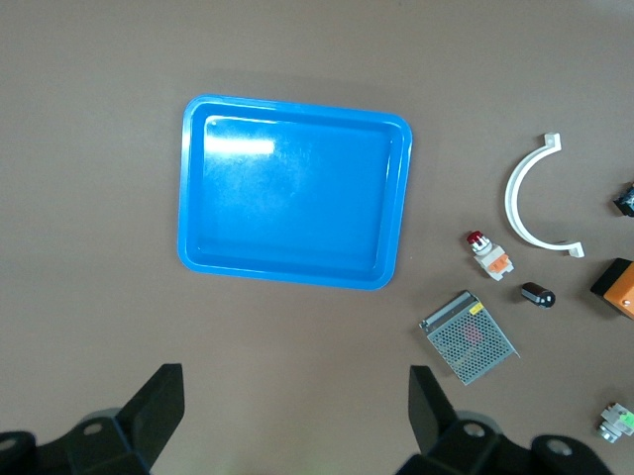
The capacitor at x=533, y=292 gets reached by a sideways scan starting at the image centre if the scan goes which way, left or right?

Right

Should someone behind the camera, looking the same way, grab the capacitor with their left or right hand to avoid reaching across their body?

Right

